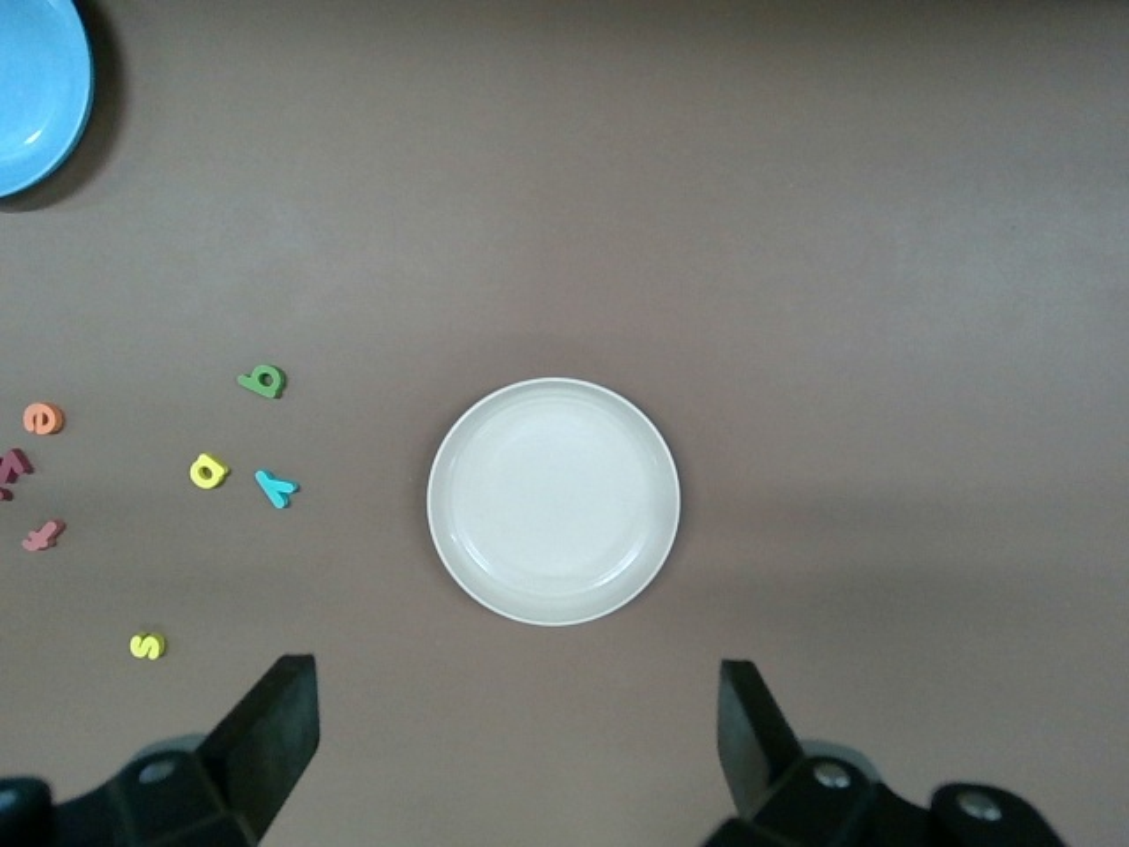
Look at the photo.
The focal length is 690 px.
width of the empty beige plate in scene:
7.8in
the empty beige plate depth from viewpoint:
21.8in
